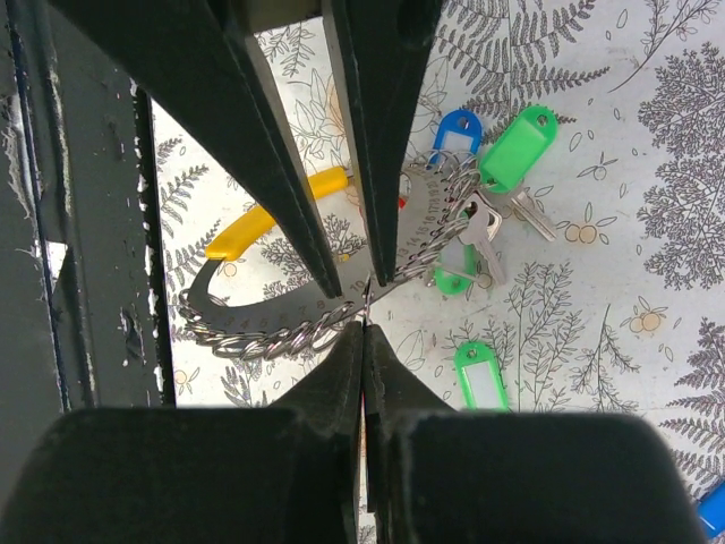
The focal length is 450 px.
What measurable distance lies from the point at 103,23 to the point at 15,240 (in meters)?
0.245

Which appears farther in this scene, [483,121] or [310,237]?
[483,121]

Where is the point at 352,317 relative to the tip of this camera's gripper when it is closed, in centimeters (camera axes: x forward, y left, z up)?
(1.0, 0.4, 0.4)

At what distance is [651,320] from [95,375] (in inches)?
12.56

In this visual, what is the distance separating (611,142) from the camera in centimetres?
22.2

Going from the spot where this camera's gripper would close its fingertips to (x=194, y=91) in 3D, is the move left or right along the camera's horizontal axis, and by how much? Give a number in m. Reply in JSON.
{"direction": "left", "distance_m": 0.028}

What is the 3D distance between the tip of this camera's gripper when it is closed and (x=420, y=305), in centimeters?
9.9

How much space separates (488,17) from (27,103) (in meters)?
0.242

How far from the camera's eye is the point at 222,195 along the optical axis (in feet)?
0.780

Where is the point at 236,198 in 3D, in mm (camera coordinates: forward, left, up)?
(238, 70, 42)

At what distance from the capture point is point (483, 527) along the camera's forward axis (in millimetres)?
29

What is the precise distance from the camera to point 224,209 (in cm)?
23.9

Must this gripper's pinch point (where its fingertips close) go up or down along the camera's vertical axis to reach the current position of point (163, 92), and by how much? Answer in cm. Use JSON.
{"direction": "up", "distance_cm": 4.9}

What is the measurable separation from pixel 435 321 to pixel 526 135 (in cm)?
10.6

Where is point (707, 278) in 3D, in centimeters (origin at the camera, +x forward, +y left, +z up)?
(23.2, -18.1, -0.1)

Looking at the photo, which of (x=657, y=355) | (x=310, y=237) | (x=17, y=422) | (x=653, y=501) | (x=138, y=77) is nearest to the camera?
(x=653, y=501)

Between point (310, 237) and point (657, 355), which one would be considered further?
point (657, 355)

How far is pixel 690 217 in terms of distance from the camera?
0.744 ft

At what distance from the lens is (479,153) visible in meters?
0.226

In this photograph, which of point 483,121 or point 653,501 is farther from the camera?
point 483,121

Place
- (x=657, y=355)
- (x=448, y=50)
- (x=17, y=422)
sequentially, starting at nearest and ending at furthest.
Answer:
1. (x=448, y=50)
2. (x=657, y=355)
3. (x=17, y=422)

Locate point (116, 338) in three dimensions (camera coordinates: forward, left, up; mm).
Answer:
(257, 146, -36)

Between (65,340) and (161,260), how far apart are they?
0.078 m

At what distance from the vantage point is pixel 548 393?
0.819 feet

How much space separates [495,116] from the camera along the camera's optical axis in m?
0.223

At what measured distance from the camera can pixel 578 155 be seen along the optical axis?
22.4 cm

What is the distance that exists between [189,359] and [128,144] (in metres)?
0.124
